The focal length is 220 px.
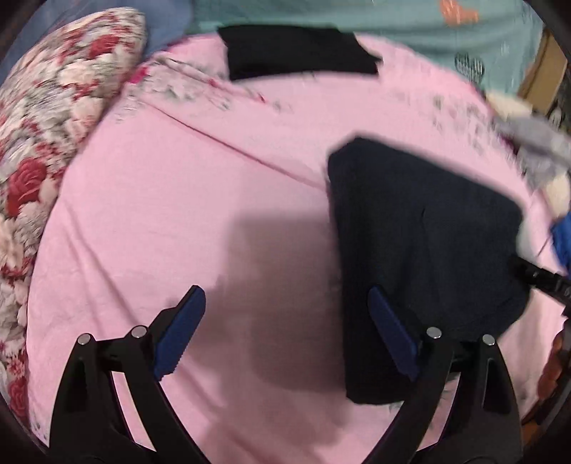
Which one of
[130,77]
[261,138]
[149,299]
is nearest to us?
[149,299]

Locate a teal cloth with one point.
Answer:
(428,28)

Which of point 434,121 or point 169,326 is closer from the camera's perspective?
point 169,326

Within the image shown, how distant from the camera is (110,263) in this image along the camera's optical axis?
151 mm

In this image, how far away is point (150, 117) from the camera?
23.2 cm

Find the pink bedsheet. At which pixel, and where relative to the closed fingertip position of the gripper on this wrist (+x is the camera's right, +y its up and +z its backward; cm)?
(178, 213), offset (-9.4, 4.7, -4.7)

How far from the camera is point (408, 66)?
1.067 ft

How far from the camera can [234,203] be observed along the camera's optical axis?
0.18 metres

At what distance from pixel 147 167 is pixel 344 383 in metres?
0.27

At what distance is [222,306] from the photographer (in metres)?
0.14

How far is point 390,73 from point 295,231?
376 millimetres

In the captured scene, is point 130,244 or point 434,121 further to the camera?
point 434,121

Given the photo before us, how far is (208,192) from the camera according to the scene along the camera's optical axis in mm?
188

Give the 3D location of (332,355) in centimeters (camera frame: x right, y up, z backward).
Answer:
(3.2, -8.6, -12.9)

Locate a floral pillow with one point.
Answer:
(53,125)

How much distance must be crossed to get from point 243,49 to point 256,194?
10.38 inches

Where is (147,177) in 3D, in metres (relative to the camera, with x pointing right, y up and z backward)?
(-0.144, 0.053, -0.194)

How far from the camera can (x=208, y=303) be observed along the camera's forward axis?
14.4cm

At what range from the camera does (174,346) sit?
73 millimetres

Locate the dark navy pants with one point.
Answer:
(421, 250)

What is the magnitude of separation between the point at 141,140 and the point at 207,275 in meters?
0.20
